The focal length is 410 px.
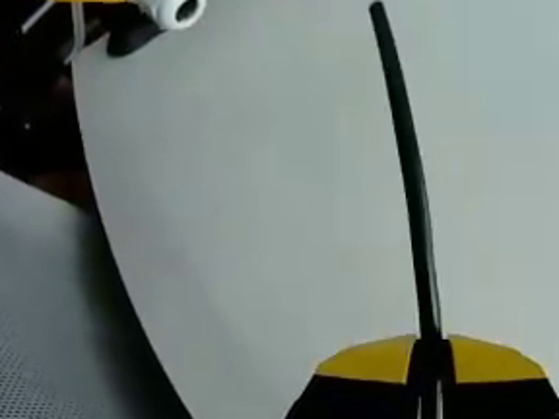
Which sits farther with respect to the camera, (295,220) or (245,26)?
(245,26)

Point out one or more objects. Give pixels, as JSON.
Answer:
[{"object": "cable", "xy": [406, 163]}]

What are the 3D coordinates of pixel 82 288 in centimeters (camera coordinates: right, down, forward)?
(-17.4, 7.1, 32.2)

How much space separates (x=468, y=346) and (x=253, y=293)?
0.585ft

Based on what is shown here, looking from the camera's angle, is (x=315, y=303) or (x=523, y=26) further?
(x=523, y=26)

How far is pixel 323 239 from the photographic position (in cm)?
26.5

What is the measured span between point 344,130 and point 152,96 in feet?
0.721

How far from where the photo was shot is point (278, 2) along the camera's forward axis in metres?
0.459

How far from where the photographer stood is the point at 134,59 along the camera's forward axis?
470mm

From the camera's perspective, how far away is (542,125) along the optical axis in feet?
0.852

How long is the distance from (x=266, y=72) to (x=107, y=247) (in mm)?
224

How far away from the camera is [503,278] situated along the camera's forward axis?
213 mm

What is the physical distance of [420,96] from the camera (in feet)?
1.020

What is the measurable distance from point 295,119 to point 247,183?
70 millimetres

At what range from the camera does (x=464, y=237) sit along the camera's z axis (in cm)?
23.5

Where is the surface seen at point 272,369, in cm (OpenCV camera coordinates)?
(-0.9, 9.3, 22.9)

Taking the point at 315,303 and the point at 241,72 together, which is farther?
the point at 241,72

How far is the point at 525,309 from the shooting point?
199 mm
